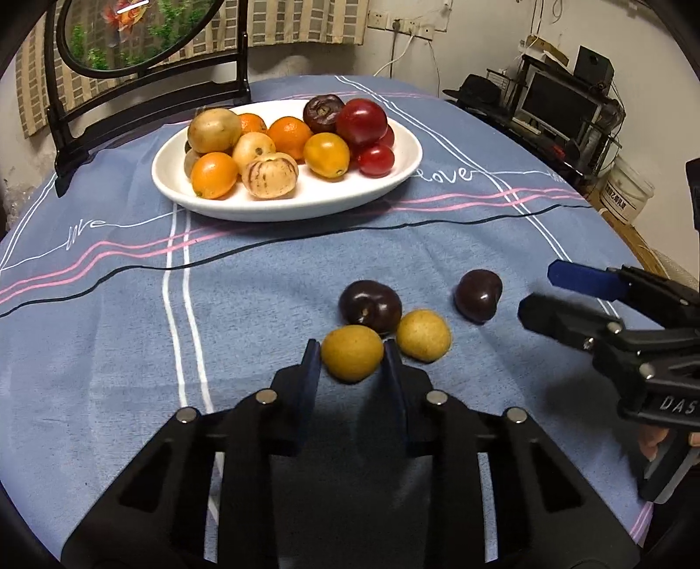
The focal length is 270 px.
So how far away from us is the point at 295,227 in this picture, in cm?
About 17.9 cm.
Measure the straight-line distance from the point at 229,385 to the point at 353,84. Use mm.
About 559 mm.
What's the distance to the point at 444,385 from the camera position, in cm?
About 12.4 cm.
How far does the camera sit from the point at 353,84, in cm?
About 44.6 cm.
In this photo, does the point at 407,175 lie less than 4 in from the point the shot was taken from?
No.
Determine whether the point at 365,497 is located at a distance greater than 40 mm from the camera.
Yes.
